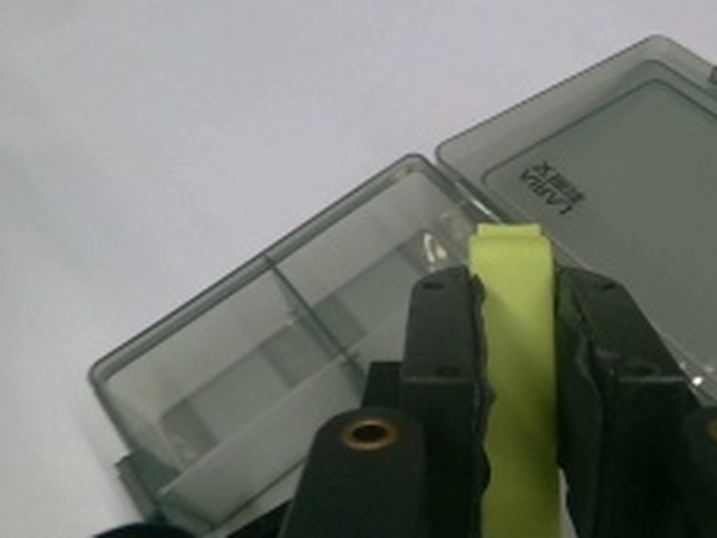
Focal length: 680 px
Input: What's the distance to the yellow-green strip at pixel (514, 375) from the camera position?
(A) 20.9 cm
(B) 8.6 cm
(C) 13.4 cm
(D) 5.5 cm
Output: (B)
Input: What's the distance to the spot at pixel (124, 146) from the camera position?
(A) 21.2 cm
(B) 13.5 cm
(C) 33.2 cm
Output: (C)
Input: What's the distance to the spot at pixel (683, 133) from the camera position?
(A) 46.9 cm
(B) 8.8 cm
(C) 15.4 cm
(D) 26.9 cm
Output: (D)
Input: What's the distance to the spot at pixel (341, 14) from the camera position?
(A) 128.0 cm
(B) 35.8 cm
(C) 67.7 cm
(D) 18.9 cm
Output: (B)
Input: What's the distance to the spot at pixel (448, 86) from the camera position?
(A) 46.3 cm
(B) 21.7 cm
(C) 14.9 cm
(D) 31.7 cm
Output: (D)
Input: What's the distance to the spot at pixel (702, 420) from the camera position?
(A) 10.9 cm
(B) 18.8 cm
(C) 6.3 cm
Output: (C)
